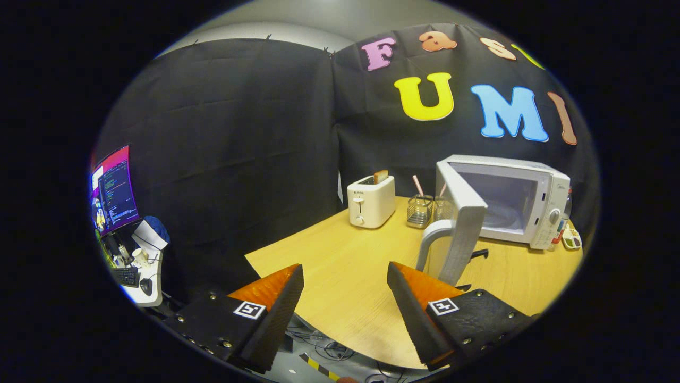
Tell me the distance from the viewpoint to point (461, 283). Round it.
I'd estimate 0.27 m.
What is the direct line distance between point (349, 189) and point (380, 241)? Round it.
Around 0.22 m, point to point.
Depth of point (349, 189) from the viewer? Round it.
Depth: 0.57 m.
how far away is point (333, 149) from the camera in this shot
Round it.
1.06 m or so.
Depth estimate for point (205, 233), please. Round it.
About 0.58 m from the camera.
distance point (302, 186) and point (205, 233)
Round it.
Best guess: 0.59 m.
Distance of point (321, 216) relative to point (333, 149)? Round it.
That's roughly 0.49 m.
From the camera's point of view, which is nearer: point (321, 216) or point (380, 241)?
That would be point (380, 241).
